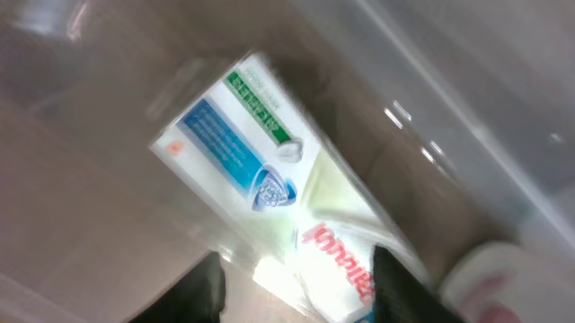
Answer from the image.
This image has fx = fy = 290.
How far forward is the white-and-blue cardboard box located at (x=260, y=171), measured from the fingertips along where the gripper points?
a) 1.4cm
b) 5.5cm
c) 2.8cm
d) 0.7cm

c

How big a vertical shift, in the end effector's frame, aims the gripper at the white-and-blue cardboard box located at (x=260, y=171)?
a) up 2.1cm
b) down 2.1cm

a

